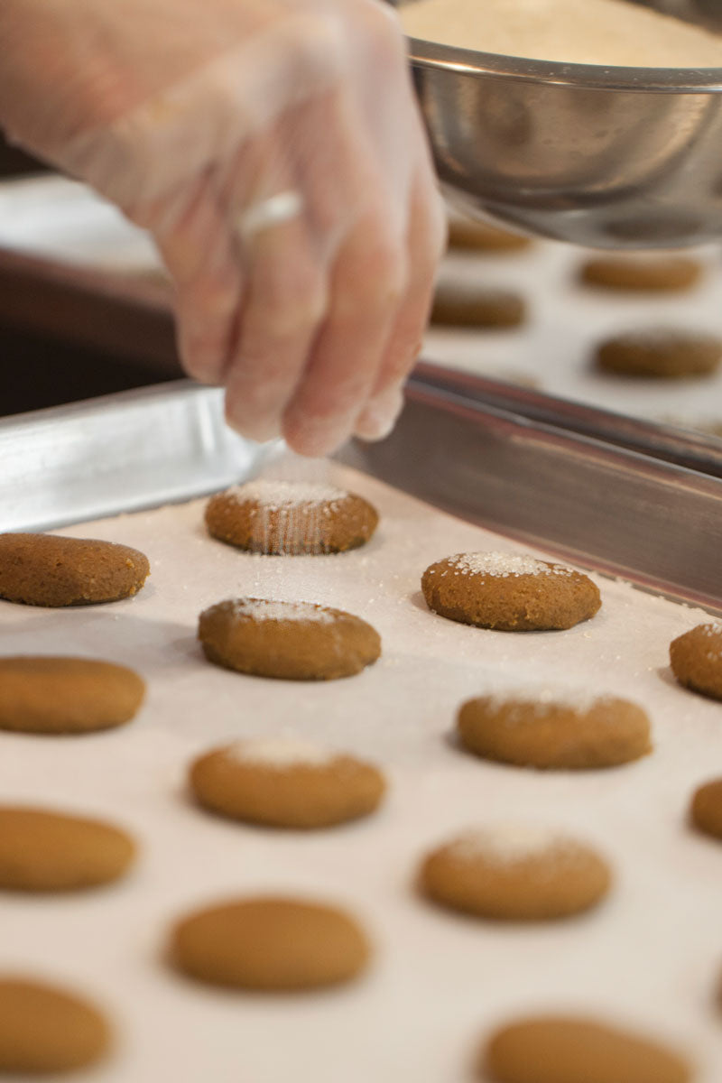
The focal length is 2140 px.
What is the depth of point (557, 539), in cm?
82.0
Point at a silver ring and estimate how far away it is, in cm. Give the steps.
Location: (269, 213)
Edge pixels: (237, 228), (302, 197)
Size in the image = sqrt((302 - 237)^2 + (228 - 197)^2) = 72 px
True size ≈ 2.0 cm
Depth = focal length * true size / size in the image = 2140 * 2.0 / 72 = 59.4 cm
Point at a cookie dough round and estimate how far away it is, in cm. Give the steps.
Location: (271, 946)
Edge pixels: (171, 943), (368, 946)
Size in the image = sqrt((368 - 171)^2 + (946 - 943)^2) = 197 px
True size ≈ 4.9 cm
Depth = focal length * true size / size in the image = 2140 * 4.9 / 197 = 53.2 cm
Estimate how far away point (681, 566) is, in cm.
77.8
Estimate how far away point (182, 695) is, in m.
0.662
